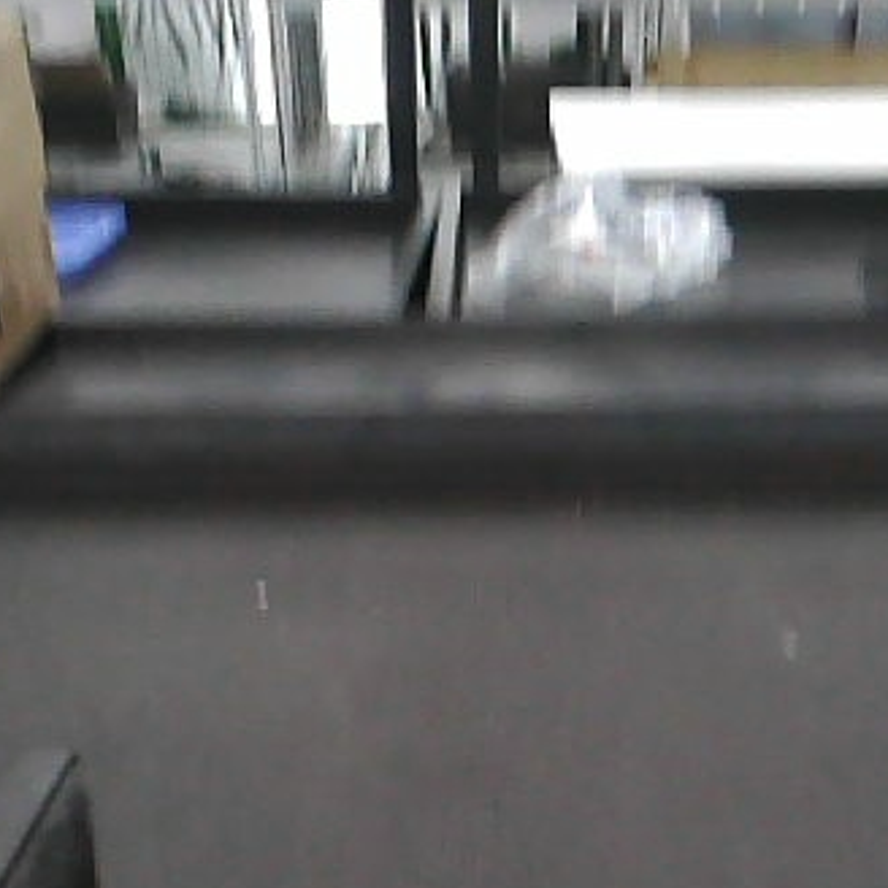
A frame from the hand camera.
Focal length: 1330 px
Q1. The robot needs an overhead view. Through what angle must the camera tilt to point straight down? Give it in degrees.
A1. 64

